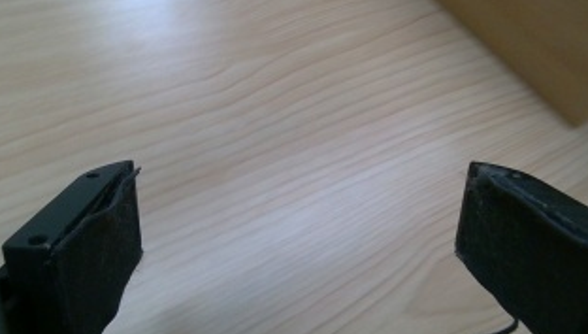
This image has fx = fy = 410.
> Quick check: how far is point (227, 55) from point (502, 280)?
A. 15.4 cm
B. 8.9 cm
A.
> Quick check: how far is point (144, 148) from point (385, 214)?
A. 10.1 cm
B. 5.6 cm
A.
> Quick check: how far is point (91, 159) from point (108, 66)?
A. 9.5 cm
B. 5.1 cm
B.
> What's the camera's distance to point (91, 159)?
A. 15.7 cm
B. 49.4 cm
C. 27.8 cm
A.
> Who's farther from the camera here, point (144, 148) or point (227, 55)?
A. point (227, 55)
B. point (144, 148)
A.
> Camera distance of point (80, 2)?
A. 20.1 cm
B. 6.7 cm
C. 11.6 cm
A.
> Compare the depth of point (502, 280) and point (108, 66). Which is farther?
A. point (502, 280)
B. point (108, 66)
B.
